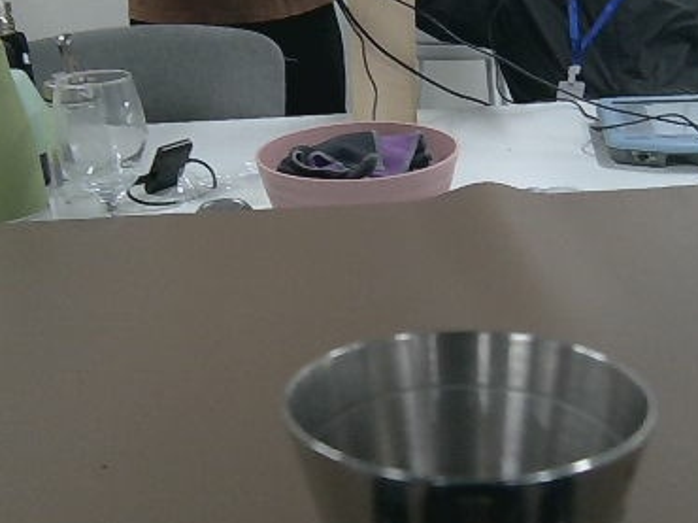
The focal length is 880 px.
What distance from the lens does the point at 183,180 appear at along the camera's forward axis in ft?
3.463

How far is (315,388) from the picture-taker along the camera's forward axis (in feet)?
0.745

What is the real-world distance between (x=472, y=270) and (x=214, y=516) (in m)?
0.257

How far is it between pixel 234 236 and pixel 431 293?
172 millimetres

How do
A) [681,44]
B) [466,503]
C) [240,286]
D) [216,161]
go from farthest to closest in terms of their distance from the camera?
[681,44]
[216,161]
[240,286]
[466,503]

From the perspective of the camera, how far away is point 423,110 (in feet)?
4.433

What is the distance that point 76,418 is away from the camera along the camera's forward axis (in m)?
0.437

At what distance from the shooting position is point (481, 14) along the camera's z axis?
5.207 ft

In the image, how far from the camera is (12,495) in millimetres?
385

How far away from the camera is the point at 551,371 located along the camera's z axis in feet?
0.810

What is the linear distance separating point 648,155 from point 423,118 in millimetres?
383

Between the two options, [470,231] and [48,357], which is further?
[470,231]

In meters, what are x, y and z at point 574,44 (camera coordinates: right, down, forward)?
(0.408, -0.393, 1.556)

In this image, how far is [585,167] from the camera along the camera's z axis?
1.061m

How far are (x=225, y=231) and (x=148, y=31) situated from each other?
84.0cm

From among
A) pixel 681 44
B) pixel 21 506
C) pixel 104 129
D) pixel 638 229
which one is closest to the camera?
pixel 21 506

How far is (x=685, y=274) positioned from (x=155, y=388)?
1.058 feet

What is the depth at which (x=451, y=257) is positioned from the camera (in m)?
0.581

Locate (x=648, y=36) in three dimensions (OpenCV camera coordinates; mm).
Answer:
(536, -403, 1535)

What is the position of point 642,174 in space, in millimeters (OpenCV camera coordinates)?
(347, -103, 1020)

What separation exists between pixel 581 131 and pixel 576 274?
0.702 metres

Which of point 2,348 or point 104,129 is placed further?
point 104,129

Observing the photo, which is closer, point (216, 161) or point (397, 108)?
point (216, 161)
